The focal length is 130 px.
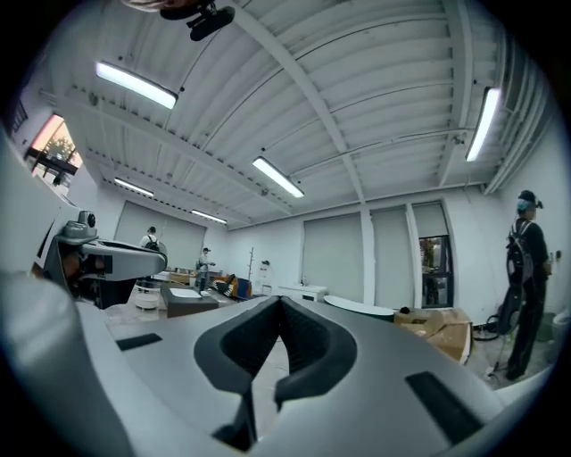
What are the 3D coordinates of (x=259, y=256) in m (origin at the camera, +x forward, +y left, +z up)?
(4.492, 0.799, -0.825)

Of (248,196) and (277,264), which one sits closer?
(248,196)

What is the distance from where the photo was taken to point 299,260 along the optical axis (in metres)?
3.551

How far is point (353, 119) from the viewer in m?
1.277

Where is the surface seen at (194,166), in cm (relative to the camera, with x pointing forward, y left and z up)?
(233.7, 181.2, 136.2)

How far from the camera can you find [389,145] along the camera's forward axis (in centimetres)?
147.8

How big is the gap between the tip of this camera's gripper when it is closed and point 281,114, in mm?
1971

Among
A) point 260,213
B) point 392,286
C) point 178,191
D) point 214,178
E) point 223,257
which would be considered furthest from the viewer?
point 223,257

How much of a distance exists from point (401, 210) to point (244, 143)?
3.409 metres

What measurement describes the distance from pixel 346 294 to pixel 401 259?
4.523 feet

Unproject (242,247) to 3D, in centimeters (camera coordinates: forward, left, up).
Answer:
(521.1, 160.9, -61.1)

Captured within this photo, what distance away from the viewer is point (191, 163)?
2.244 m

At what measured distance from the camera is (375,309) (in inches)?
75.45

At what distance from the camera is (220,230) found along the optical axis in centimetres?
541.4

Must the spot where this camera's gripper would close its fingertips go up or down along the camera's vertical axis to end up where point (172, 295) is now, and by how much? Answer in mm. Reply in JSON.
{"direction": "down", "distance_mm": 567}

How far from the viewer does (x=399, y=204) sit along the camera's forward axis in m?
2.369

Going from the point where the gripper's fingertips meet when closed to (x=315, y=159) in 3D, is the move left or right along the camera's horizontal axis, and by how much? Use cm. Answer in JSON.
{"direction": "right", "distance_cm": 55.1}

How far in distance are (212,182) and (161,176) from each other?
4.629 feet

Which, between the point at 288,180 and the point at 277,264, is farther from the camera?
the point at 277,264

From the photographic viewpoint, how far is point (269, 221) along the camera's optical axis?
15.387ft

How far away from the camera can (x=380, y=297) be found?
221.6cm

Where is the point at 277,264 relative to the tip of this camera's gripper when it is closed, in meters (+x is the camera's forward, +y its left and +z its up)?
(3.853, 0.164, -0.915)

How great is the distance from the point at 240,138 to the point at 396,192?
3.099 metres

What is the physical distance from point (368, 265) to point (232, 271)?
187.80 inches

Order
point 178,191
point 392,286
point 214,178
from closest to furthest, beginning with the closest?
point 392,286
point 214,178
point 178,191

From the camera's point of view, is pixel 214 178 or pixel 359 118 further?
pixel 214 178

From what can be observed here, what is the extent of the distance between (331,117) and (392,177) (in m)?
1.788
